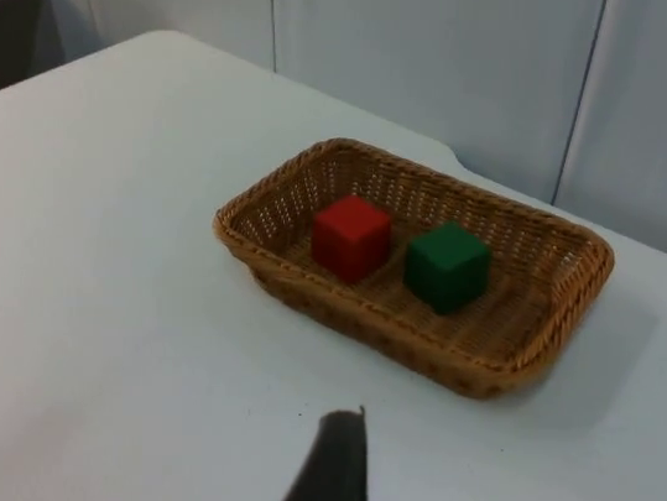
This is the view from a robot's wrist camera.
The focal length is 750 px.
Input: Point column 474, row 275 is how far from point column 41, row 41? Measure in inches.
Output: 39.1
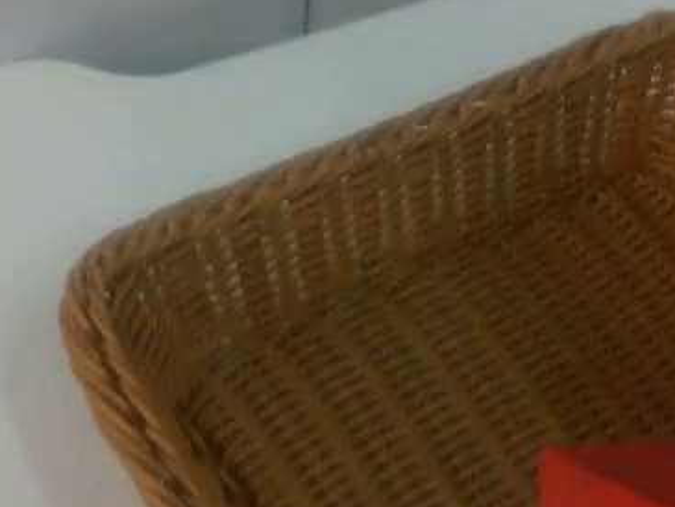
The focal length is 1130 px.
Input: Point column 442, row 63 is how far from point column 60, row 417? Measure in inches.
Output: 9.2
